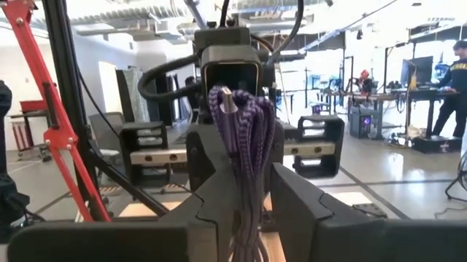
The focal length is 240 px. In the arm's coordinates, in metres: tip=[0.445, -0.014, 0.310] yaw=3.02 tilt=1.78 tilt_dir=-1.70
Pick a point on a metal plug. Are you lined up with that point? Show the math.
Metal plug: pixel (227, 98)
Spot straight below the gripper: (254, 173)
Offset right in the picture ≈ -0.011 m
Offset up in the picture ≈ -0.002 m
Picture right, in the arm's axes = (cos(yaw), sin(yaw)) = (cos(3.02), sin(3.02)) = (-0.993, 0.121)
Picture up, in the arm's axes = (-sin(yaw), cos(yaw)) = (-0.121, -0.993)
Move = offset right × picture right + offset up × picture up = -0.011 × (-0.993, 0.121) + (-0.002) × (-0.121, -0.993) = (0.011, 0.001) m
Goal = tip + move = (0.445, -0.014) + (0.011, 0.001) = (0.456, -0.013) m
Distance to move = √(0.011² + 0.001²) = 0.011 m
Lined up (within 0.02 m)? 0.011 < 0.02, so yes
